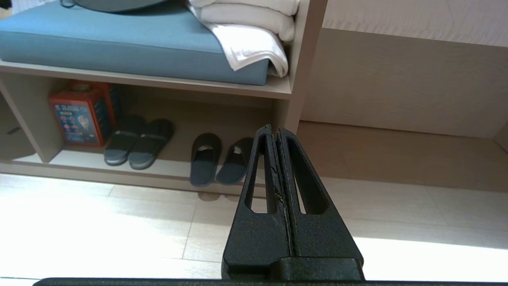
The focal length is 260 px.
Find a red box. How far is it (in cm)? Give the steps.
Position in the image: (80, 108)
Opposite edges: (75, 91), (87, 145)
Apparent size = sqrt((87 - 75)^2 + (145 - 91)^2) = 55 px
Real size: about 20.1 cm
Distance from the camera = focal length * real size / apparent size = 260 * 20.1 / 55 = 95.0 cm
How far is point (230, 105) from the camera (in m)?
1.255
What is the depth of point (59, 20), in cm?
69.3
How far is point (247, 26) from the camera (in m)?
0.711
